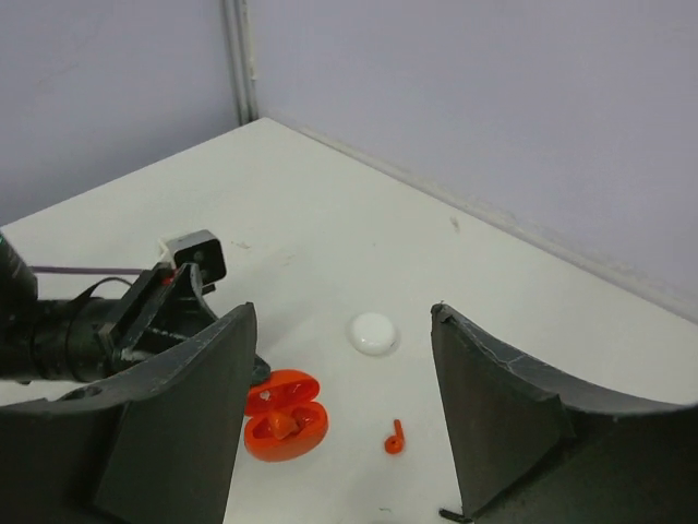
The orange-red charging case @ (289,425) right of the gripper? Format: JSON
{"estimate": false}

